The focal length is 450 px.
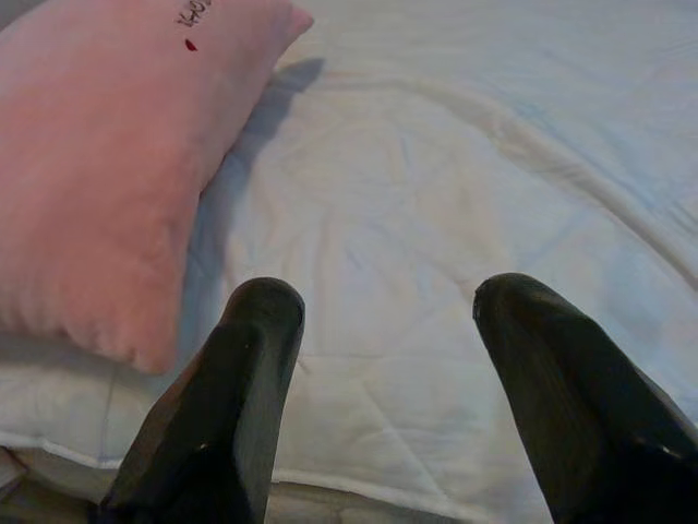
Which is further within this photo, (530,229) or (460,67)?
(460,67)

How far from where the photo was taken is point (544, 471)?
0.254ft

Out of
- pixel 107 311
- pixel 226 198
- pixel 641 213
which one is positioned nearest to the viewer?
pixel 107 311

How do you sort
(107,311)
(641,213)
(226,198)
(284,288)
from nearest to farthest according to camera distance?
(284,288)
(107,311)
(641,213)
(226,198)

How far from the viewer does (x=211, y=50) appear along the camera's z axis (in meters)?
0.34

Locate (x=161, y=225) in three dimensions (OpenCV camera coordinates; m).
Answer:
(-0.117, -0.025, 0.275)

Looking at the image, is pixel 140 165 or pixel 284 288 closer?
pixel 284 288

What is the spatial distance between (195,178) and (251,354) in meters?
0.27

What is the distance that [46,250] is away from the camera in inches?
9.52

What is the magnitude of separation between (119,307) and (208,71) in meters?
0.19

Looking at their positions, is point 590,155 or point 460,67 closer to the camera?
point 590,155

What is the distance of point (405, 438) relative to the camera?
0.856 feet

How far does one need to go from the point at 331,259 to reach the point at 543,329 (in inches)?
9.81

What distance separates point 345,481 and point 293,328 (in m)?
0.21

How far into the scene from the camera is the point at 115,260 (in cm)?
25.2

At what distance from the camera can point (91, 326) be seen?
0.24 metres

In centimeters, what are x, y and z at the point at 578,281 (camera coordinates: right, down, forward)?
(13.9, 1.0, 27.5)

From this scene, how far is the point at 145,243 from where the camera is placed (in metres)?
0.26

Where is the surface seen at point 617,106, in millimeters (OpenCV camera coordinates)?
(218, -131, 368)

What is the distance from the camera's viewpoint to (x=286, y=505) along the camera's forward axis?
12.11 inches

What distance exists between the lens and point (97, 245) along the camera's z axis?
25.0 cm

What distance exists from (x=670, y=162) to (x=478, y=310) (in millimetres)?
301

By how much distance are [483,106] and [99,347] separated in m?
0.35
